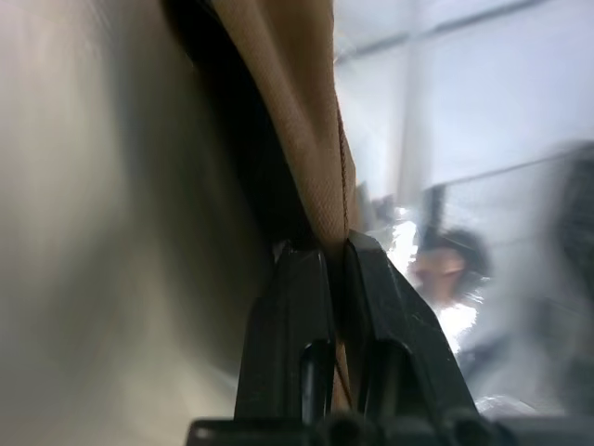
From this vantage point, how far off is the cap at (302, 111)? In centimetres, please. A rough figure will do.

Somewhere near 8 cm.

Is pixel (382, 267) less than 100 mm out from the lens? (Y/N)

Y

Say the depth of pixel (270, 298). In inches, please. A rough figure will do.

I'd say 3 in.

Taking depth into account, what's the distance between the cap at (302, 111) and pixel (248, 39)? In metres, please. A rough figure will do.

Looks like 0.02 m.

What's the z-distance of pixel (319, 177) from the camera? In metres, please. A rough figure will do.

0.08 m from the camera.

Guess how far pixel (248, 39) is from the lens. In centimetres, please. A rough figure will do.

I'd say 7 cm.

